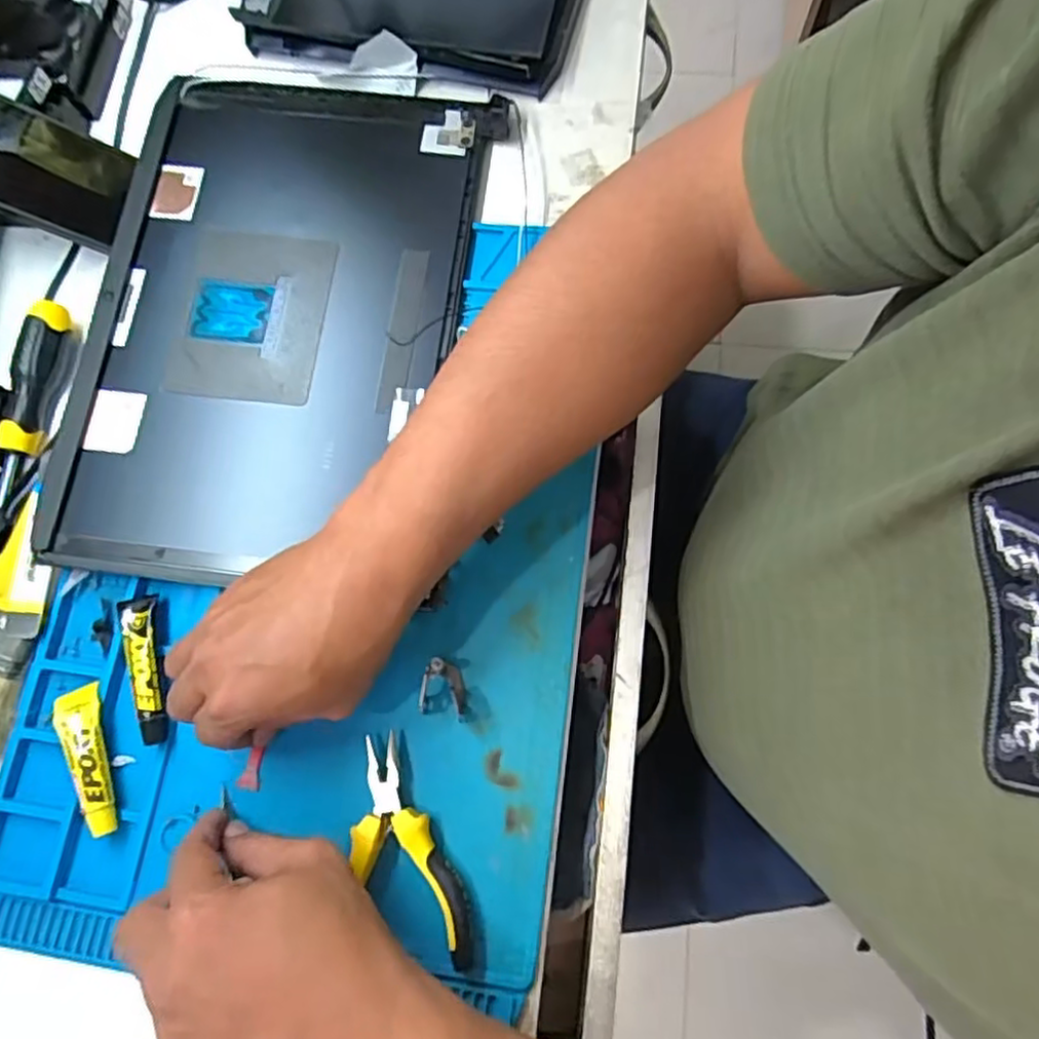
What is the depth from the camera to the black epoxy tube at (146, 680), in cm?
40.1
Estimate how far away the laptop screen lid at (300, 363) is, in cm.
44.9
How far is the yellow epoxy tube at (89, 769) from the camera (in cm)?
39.0
